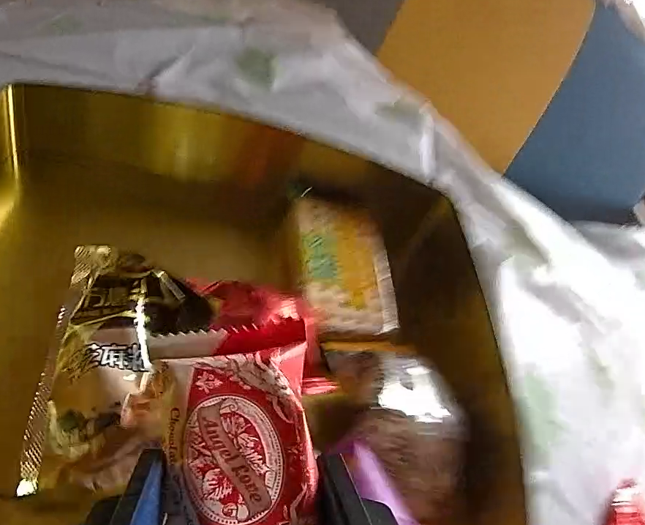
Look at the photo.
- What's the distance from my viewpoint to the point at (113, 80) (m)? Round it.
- Around 0.31 m.
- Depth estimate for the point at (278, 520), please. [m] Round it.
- It's about 0.09 m away.
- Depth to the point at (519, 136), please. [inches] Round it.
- It's about 37 in away.
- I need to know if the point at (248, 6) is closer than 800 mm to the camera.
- Yes.
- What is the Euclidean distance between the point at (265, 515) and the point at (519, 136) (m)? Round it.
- Somewhere around 1.02 m.
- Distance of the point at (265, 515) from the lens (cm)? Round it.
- Somewhere near 9 cm.
